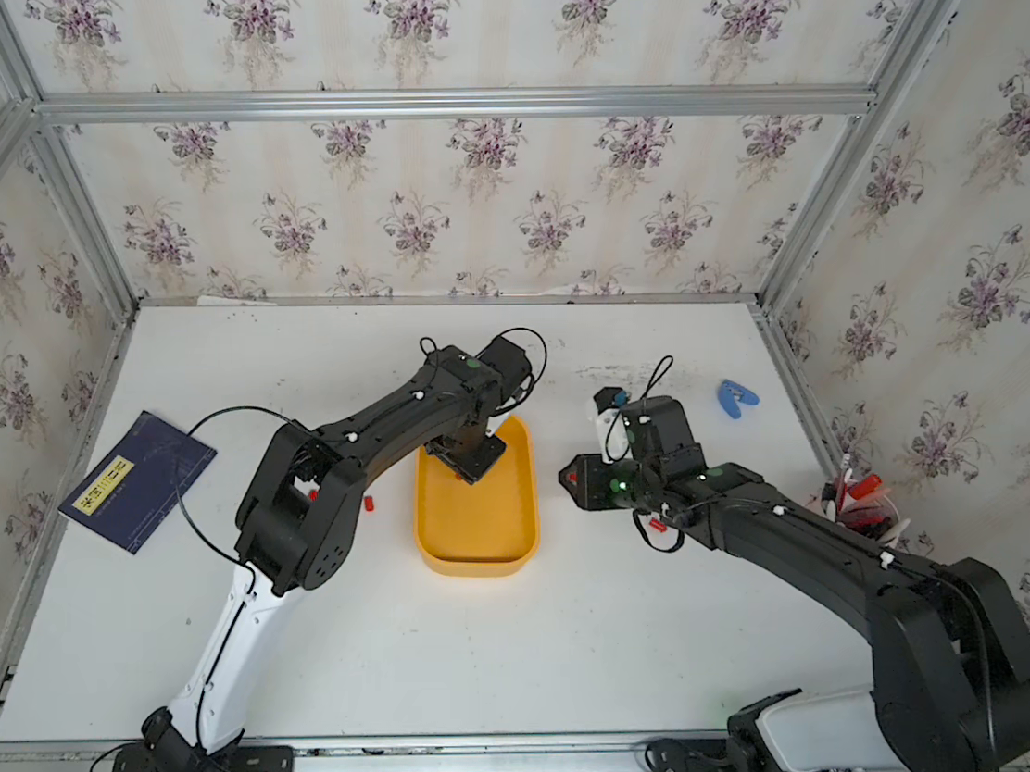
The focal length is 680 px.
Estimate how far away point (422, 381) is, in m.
0.699
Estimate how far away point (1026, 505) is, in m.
0.781
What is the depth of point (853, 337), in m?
1.070
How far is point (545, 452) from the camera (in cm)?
103.5
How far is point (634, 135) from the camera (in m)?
1.042
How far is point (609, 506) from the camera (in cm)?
80.8
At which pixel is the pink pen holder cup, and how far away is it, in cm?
(867, 506), 86.1 cm
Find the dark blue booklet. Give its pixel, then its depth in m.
(125, 497), 0.959 m
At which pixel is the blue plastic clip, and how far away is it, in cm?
(728, 391), 108.5 cm
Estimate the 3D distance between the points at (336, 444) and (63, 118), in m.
0.715
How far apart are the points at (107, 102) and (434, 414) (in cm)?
68.5
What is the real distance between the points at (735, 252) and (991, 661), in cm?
86.0
